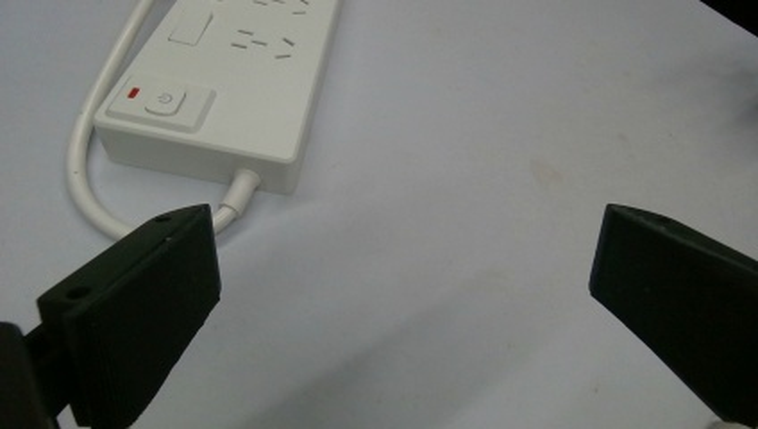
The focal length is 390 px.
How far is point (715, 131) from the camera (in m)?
0.311
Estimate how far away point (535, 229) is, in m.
0.209
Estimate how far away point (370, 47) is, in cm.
26.4
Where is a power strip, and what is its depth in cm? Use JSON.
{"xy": [204, 115], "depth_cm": 17.1}
